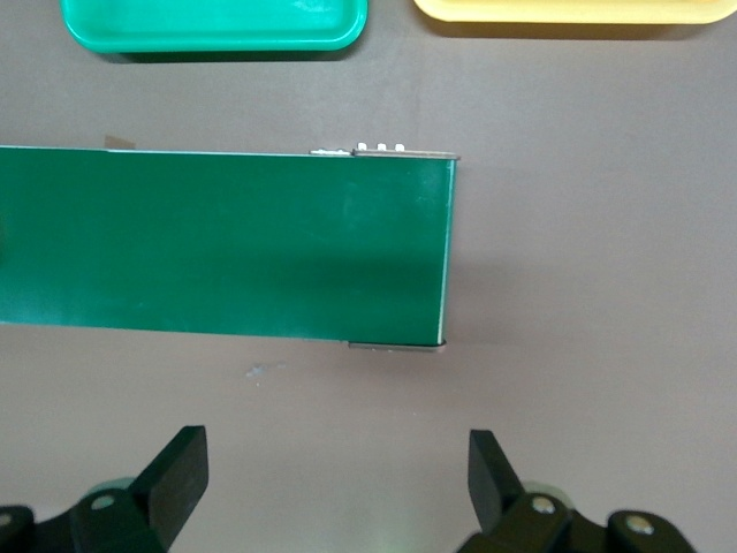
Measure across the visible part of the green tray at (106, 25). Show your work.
True span ~ 24.8 cm
Opposite edges: (67, 26), (363, 26)
Span in the image = 363 - 67 = 296 px
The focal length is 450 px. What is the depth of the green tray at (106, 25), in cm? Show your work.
Distance = focal length * true span / span in the image = 450 * 24.8 / 296 = 37.7 cm
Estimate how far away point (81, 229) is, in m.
0.360
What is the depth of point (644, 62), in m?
0.373
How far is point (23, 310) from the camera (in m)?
0.378
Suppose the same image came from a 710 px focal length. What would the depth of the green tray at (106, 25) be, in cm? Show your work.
Distance = focal length * true span / span in the image = 710 * 24.8 / 296 = 59.5 cm
